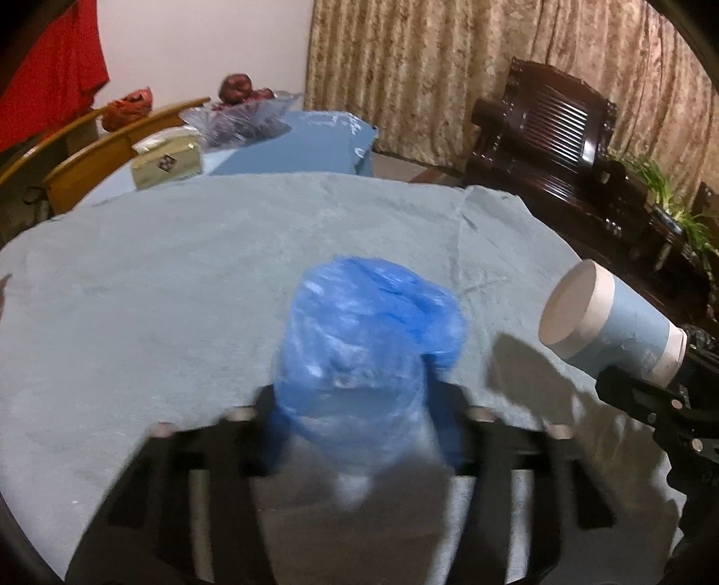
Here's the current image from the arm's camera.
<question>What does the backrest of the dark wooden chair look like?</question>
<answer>It has horizontal slats.</answer>
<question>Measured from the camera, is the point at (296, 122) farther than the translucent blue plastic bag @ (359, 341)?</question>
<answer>yes</answer>
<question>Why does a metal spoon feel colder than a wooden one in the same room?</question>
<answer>Metal conducts heat away from your hand faster than wood does.</answer>
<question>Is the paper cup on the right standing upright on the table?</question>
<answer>No, it's tilted in a gripper.</answer>
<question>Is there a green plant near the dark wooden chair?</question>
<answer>Yes, a leafy green plant is beside the chair on the right.</answer>
